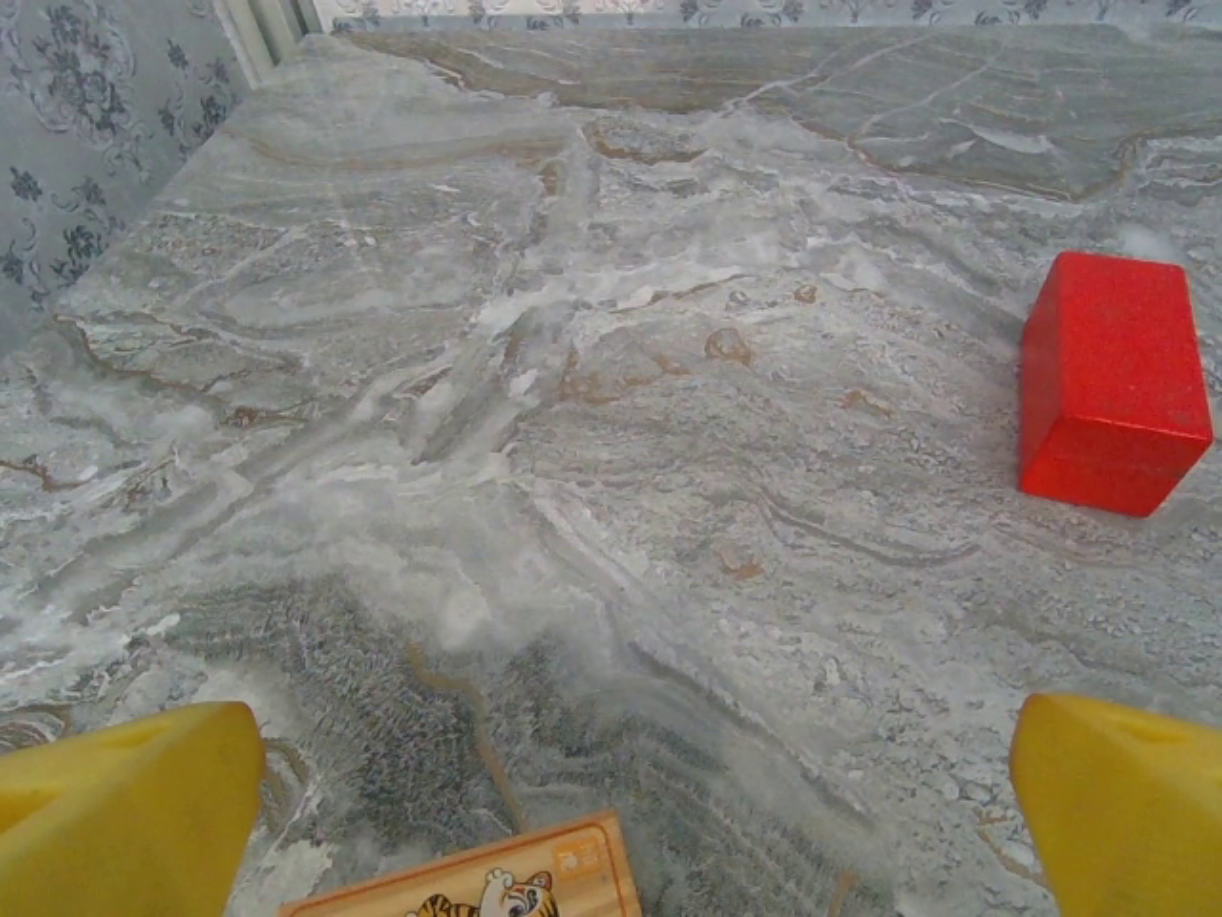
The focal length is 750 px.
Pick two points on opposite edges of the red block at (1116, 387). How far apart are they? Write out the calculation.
Actual size ≈ 6.5 cm
Edges: (1116, 256), (1116, 512)
Size in the image = 512 - 256 = 256 px
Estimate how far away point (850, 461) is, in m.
0.193
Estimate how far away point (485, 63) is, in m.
0.355
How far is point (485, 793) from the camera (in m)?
0.149
